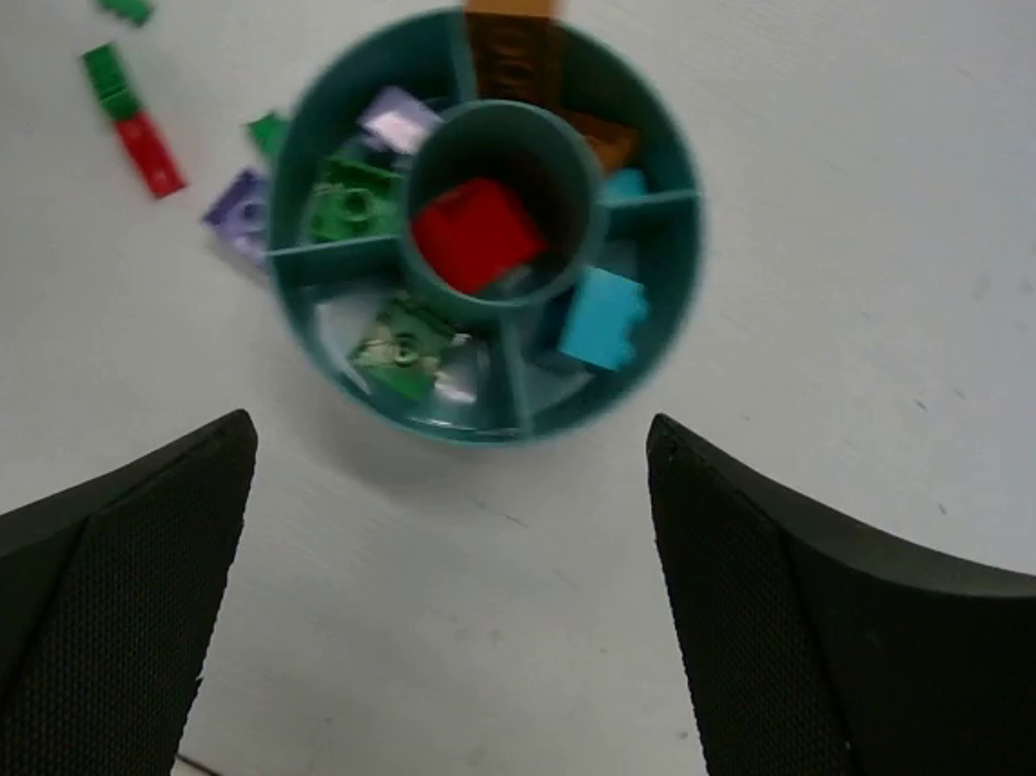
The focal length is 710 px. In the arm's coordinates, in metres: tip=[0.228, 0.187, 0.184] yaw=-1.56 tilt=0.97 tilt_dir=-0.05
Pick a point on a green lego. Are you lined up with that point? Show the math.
Green lego: pixel (407, 341)
Where the gripper would land if lowered vertically: (428, 417)
Offset right in the image ~ -0.009 m
Offset up in the image ~ 0.030 m
Image right, in the arm's axes = (cos(yaw), sin(yaw)) = (cos(-1.56), sin(-1.56)) = (0.011, -1.000)
Image up, in the arm's axes = (-sin(yaw), cos(yaw)) = (1.000, 0.011)
Move = offset right * image right + offset up * image up = -0.009 * (0.011, -1.000) + 0.030 * (1.000, 0.011) = (0.030, 0.009) m
Goal = tip + move = (0.228, 0.187) + (0.030, 0.009) = (0.258, 0.196) m
Length of the move = sqrt(0.030**2 + 0.009**2) = 0.031 m
Lined up (within 0.02 m)? 0.031 >= 0.02, so no
